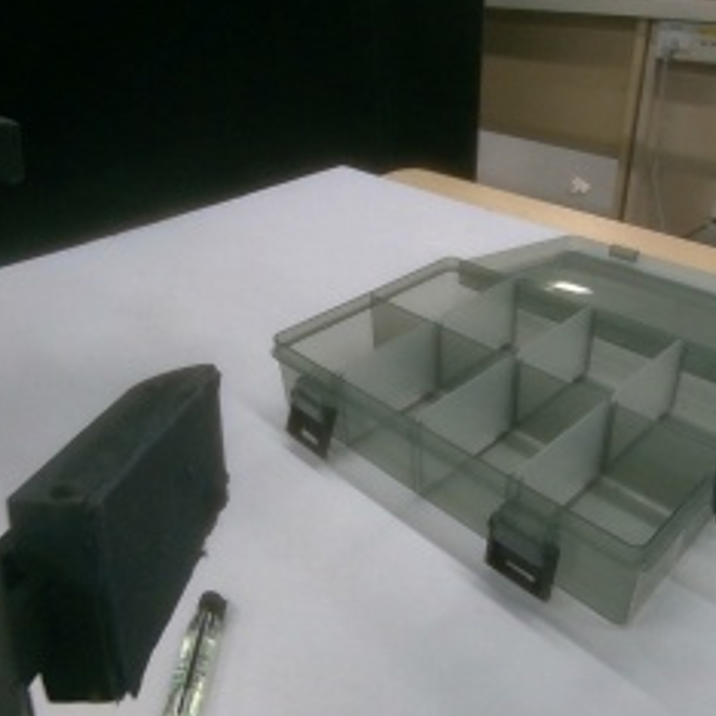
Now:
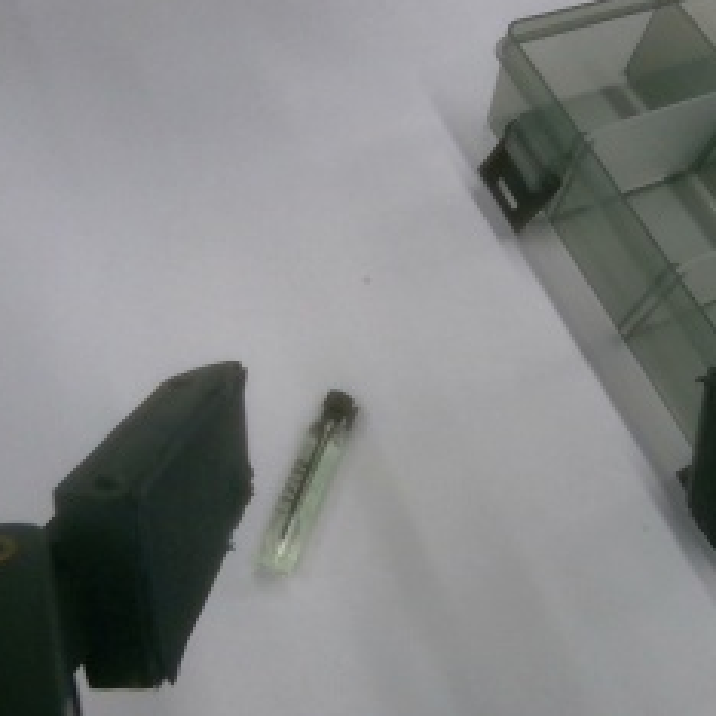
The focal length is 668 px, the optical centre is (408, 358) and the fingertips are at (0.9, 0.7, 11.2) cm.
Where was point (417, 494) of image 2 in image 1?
[290, 648]
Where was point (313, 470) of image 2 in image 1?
[198, 659]
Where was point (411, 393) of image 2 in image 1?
[269, 582]
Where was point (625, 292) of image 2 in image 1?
[410, 465]
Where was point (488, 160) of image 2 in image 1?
[289, 420]
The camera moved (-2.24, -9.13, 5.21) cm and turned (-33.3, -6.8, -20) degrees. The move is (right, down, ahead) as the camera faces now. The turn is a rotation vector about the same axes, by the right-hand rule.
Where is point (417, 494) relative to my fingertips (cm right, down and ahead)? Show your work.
Same point in image 1: (290, 648)
Lens distortion: small
Corrected for the turn = (290, 648) rotated by (33.3, 6.8, 20) degrees = (356, 208)
Disparity in y = 208 - 494 = -286 px
Pixels from centre = 208 - 358 = -150 px
Depth = (focal length × move down - pixels from centre × move ahead) / disparity = (668 × (-9.13) - (-150) × 5.21) / (-286) = (-6098.84 - (-781.5)) / (-286) = -5317.34 / (-286) = 18.6 cm
Right of the camera = (x - centre x) × depth / focal length = (417 - 408) × 18.6 / 668 = 0.3 cm
Down from the camera = (y - centre y) × depth / focal length = (494 - 358) × 18.6 / 668 = 3.8 cm
From the fingertips = (right, down, depth) - fingertips = (0.3, 3.8, 18.6) - (0.9, 0.7, 11.2) = (-0.6, 3.1, 7.4) cm
Between the fingers? no
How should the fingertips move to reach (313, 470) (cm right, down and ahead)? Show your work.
Same point in image 1: (198, 659)
Lens distortion: small
Corrected for the turn = (198, 659) rotated by (33.3, 6.8, 20) degrees = (274, 187)
Disparity in y = 187 - 470 = -283 px
Pixels from centre = 187 - 358 = -171 px
Depth = (focal length × move down - pixels from centre × move ahead) / disparity = (668 × (-9.13) - (-171) × 5.21) / (-283) = (-6098.84 - (-890.91)) / (-283) = -5207.93 / (-283) = 18.4 cm
Right of the camera = (x - centre x) × depth / focal length = (313 - 408) × 18.4 / 668 = -2.6 cm
Down from the camera = (y - centre y) × depth / focal length = (470 - 358) × 18.4 / 668 = 3.1 cm
From the fingertips = (right, down, depth) - fingertips = (-2.6, 3.1, 18.4) - (0.9, 0.7, 11.2) = (-3.5, 2.4, 7.2) cm
Between the fingers? no
